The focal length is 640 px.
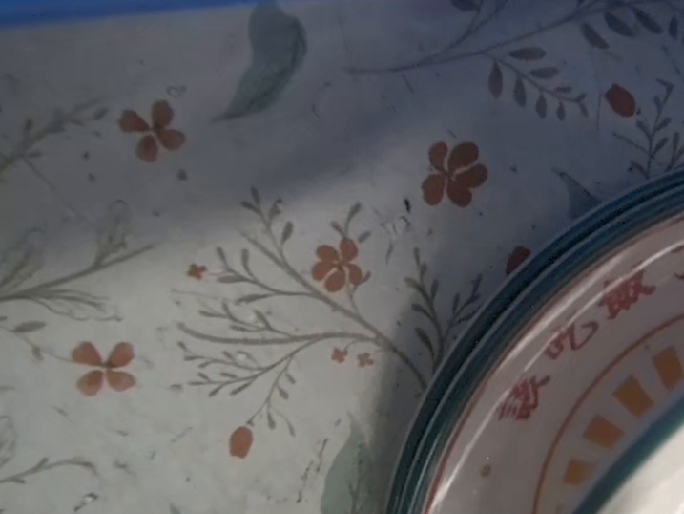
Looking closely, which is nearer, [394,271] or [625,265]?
[625,265]

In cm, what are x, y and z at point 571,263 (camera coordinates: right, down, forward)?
(5.6, 0.2, 14.9)

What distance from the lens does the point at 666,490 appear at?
95 mm

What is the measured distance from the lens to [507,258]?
0.17 m

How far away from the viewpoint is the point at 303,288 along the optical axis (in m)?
0.17

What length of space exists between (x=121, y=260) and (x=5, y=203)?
25 mm

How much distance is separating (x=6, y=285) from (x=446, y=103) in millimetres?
106

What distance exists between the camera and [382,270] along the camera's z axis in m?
0.17

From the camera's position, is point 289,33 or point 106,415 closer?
point 289,33

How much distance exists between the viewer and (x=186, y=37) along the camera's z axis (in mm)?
157

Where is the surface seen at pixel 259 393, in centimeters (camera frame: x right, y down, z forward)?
(-1.8, 3.2, 17.9)

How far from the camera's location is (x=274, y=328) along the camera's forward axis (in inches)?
6.87

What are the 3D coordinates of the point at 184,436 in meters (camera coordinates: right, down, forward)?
(-0.036, 0.042, 0.183)

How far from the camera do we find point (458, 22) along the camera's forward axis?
0.15 metres

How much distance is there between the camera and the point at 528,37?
0.15 m

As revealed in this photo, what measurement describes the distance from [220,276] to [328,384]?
0.122ft

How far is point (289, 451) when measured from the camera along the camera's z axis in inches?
7.22

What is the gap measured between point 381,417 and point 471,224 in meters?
0.06

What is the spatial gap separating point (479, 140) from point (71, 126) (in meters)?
0.09

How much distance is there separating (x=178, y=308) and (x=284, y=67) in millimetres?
60
